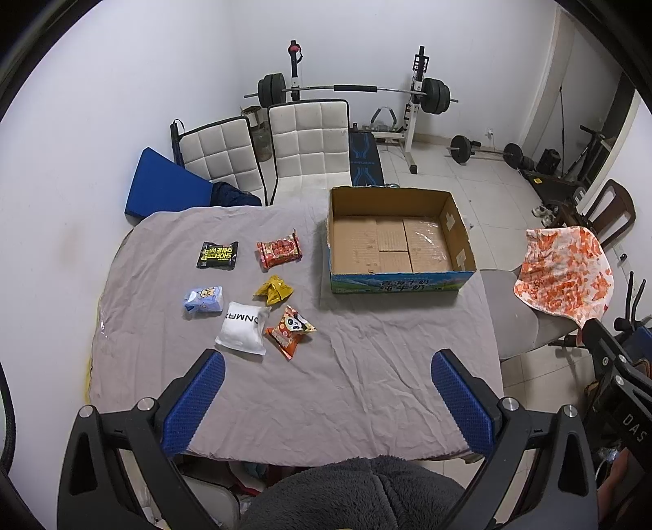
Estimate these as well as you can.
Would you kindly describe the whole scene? Six small packets in various colours and an open, empty cardboard box sit on a table covered with a grey cloth. Two black grippers with blue pads reach in from the bottom corners. Behind the table are white padded chairs, a barbell on a rack and other exercise equipment in a white-walled room.
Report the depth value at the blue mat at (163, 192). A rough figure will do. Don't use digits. eighty-five centimetres
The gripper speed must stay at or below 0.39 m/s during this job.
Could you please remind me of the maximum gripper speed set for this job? 0.39 m/s
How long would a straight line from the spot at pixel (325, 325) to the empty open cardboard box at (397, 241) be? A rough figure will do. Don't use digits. thirty-two centimetres
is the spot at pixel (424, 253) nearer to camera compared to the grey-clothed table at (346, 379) no
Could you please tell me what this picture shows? It shows a table covered with a grey cloth, holding an open cardboard box and several small packets, with two gripper arms in front of it.
